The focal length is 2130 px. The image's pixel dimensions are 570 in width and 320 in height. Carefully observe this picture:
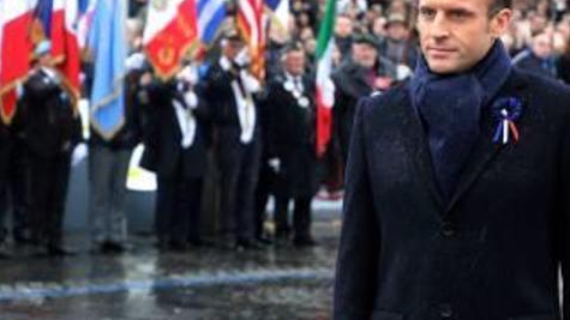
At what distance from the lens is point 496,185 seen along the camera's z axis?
505cm

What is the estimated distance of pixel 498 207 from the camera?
5058mm

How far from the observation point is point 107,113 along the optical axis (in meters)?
16.7

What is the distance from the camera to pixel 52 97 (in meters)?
16.5

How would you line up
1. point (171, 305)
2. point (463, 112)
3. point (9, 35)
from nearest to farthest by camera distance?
point (463, 112)
point (171, 305)
point (9, 35)

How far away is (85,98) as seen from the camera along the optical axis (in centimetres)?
1796

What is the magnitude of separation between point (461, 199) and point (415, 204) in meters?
0.11

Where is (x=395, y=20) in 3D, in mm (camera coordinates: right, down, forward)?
(1115, -1406, 21521)

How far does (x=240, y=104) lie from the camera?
1707 centimetres

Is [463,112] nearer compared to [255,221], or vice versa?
[463,112]

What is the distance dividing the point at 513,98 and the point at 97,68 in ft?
38.8

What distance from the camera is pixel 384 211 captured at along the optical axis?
517cm

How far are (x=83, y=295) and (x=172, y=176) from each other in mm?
2813

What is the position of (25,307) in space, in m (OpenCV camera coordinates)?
(-1.67, 0.95, 13.67)

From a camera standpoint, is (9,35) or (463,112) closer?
(463,112)

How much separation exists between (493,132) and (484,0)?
32 cm

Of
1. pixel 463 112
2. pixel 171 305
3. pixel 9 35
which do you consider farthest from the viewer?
pixel 9 35

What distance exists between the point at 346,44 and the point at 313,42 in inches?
19.3

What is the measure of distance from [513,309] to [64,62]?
11942mm

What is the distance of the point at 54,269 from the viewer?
51.6 feet

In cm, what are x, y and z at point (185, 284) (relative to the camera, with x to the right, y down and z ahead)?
(-70, 88, 1492)

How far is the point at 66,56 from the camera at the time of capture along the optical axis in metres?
16.7

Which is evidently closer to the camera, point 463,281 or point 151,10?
point 463,281
